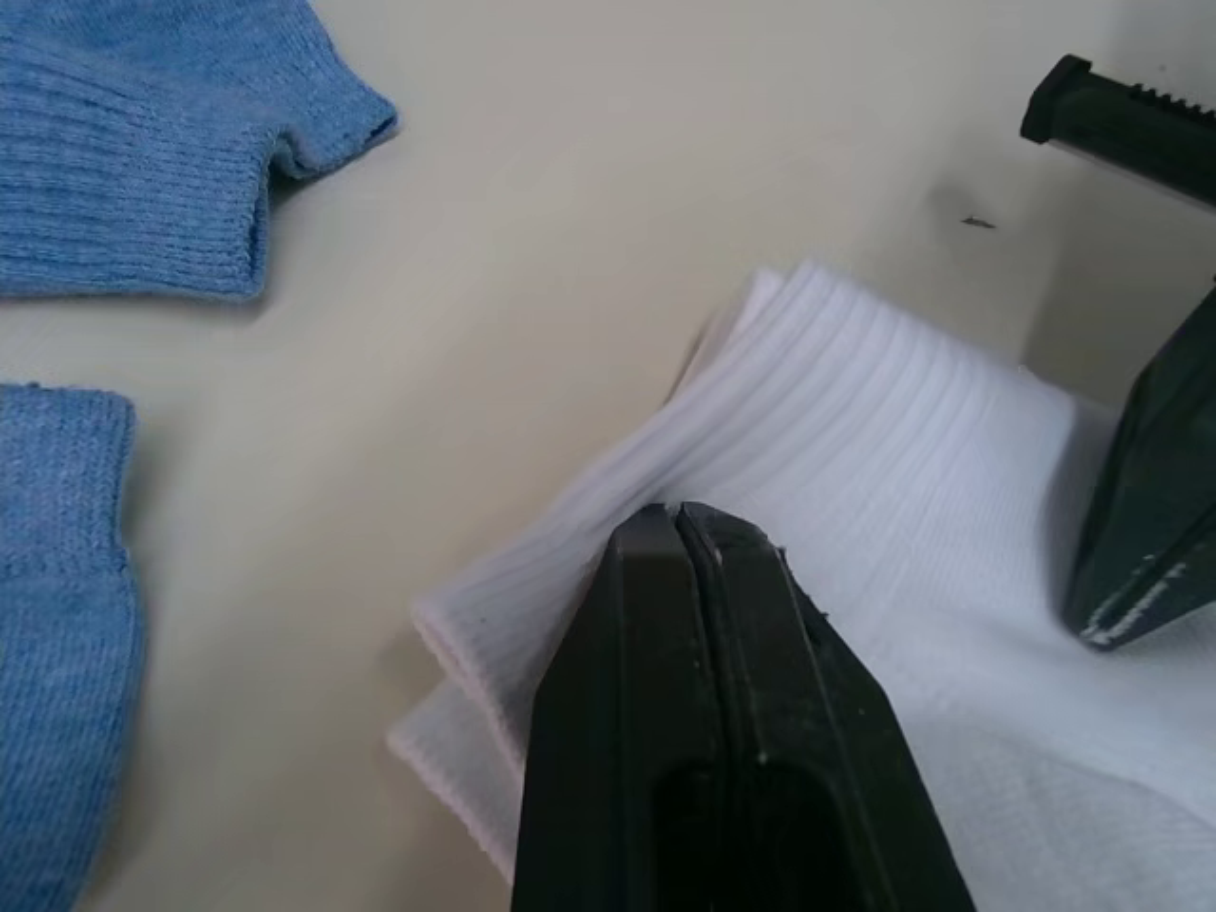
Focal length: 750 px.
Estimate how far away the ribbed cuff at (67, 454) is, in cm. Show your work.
True size ≈ 2.2 cm
Endpoints: (67, 390), (67, 572)
Size in the image = 572 - 390 = 182 px
Distance from the camera = focal length × true size / size in the image = 750 × 2.2 / 182 = 9.1 cm
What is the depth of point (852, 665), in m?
0.07
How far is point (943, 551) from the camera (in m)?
0.10
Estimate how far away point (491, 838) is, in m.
0.07
